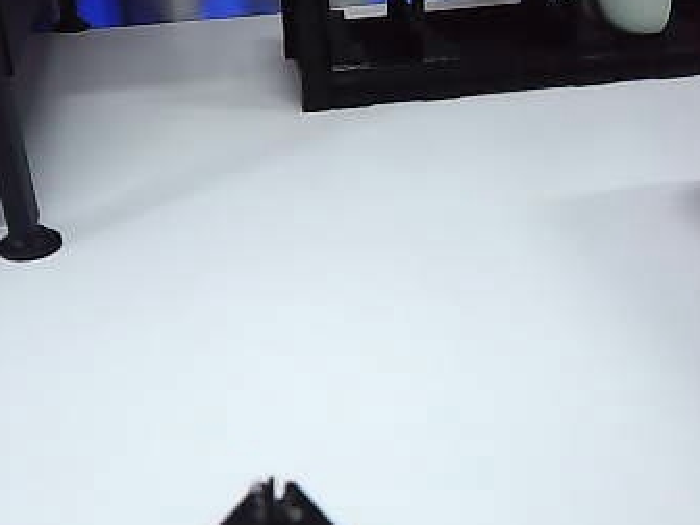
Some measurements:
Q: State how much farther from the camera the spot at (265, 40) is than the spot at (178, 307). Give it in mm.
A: 318 millimeters.
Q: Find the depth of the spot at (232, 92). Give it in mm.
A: I'd estimate 596 millimeters.
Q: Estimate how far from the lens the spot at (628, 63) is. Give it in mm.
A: Its depth is about 585 millimeters.
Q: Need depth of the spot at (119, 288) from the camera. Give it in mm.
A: I'd say 390 millimeters.
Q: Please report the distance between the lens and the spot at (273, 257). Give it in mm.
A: That's 410 millimeters.
